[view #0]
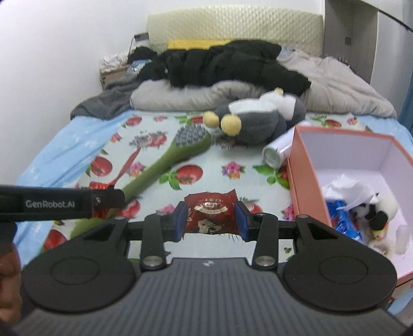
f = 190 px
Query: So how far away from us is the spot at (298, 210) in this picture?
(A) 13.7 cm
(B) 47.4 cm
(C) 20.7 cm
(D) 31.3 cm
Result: D
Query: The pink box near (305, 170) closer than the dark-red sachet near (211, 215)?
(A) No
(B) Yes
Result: A
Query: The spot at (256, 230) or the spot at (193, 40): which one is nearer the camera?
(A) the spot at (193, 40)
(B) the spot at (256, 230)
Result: B
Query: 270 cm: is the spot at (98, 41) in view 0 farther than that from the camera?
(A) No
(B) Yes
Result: A
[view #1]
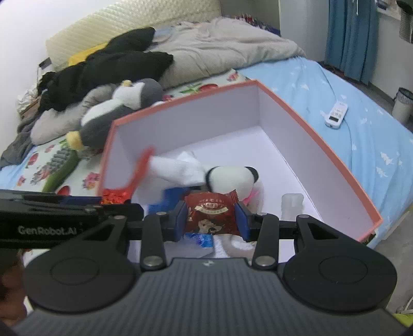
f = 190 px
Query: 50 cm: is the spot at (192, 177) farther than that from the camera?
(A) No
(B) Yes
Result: A
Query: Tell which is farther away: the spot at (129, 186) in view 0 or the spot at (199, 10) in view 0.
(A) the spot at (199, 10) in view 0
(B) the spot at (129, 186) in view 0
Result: A
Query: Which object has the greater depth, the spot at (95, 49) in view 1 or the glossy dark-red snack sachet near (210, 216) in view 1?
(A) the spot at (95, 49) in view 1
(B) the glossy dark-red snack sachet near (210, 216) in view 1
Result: A
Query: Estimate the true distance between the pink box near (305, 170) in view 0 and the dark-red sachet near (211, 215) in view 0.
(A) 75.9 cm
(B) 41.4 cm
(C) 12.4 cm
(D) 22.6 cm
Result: D
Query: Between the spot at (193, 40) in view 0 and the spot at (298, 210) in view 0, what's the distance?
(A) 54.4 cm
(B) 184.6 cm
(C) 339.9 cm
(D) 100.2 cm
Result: B
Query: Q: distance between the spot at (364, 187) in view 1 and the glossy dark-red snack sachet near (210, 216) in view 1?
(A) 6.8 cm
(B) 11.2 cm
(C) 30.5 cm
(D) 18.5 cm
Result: C
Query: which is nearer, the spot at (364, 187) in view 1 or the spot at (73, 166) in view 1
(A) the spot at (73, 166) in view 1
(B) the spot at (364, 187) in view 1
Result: B
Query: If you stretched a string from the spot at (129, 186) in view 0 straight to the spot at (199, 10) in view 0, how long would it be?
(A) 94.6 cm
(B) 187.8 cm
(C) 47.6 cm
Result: B
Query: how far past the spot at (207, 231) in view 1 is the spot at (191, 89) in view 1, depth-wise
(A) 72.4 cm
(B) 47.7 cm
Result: B
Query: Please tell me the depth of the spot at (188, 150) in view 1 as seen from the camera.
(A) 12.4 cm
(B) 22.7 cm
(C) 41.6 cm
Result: C
